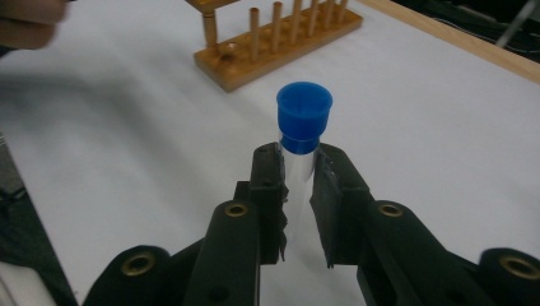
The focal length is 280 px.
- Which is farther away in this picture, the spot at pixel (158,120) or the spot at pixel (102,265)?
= spot at pixel (158,120)
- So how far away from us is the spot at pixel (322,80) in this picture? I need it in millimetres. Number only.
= 325
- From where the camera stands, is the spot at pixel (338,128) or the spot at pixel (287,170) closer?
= spot at pixel (287,170)
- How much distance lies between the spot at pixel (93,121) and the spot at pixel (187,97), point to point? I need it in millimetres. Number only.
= 93
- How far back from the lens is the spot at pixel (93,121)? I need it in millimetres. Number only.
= 268
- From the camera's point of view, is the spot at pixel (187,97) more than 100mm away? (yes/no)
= Yes.
